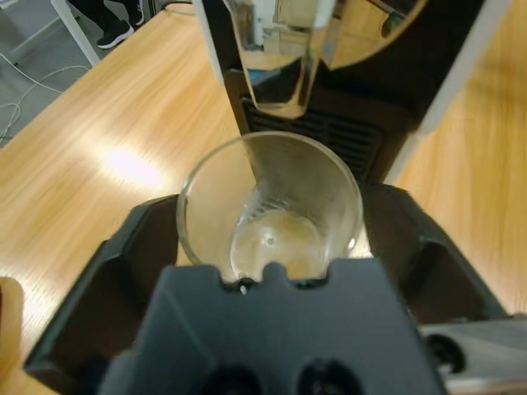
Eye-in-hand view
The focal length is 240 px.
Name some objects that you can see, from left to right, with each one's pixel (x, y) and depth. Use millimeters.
- white cable: [16, 113], 1541 mm
- black sneaker: [121, 30], 1795 mm

